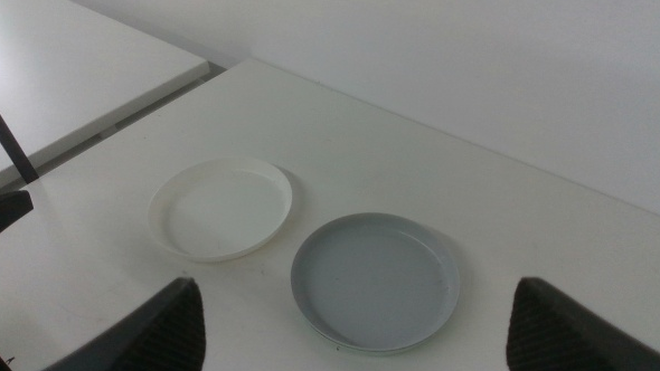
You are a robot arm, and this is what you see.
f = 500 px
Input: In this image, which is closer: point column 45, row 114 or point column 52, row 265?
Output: point column 52, row 265
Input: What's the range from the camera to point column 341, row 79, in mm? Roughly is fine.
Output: 840 mm
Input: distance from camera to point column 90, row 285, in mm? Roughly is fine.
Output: 575 mm
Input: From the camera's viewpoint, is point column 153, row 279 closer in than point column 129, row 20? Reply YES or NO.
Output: YES
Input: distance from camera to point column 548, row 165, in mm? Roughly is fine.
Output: 684 mm
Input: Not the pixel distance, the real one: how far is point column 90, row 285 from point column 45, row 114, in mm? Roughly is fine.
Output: 395 mm
